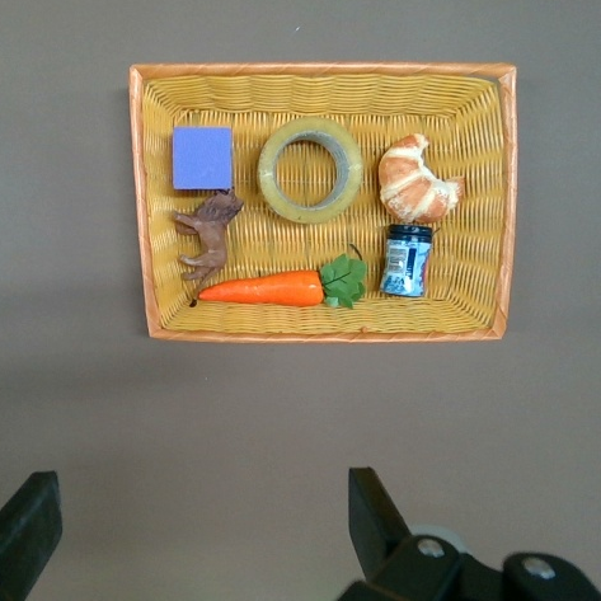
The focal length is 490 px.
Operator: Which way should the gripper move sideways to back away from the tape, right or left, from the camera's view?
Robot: left
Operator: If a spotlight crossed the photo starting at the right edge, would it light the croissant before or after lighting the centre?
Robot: before
